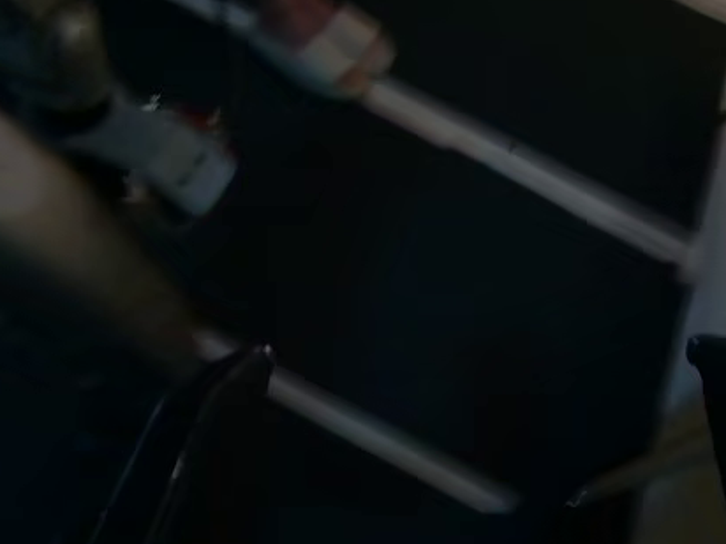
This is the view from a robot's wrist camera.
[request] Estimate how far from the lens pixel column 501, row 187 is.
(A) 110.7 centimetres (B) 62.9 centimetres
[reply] (A)
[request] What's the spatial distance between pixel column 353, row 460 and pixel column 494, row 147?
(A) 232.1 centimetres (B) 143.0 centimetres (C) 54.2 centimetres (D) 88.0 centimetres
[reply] (C)
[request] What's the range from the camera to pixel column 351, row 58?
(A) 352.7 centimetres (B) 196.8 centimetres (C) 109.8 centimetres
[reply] (C)
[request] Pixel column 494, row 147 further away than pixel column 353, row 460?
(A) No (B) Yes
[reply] (B)
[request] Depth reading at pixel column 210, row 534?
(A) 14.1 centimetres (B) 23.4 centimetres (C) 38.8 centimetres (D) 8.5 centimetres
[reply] (D)
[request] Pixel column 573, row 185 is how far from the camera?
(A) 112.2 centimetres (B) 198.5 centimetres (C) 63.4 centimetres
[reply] (A)
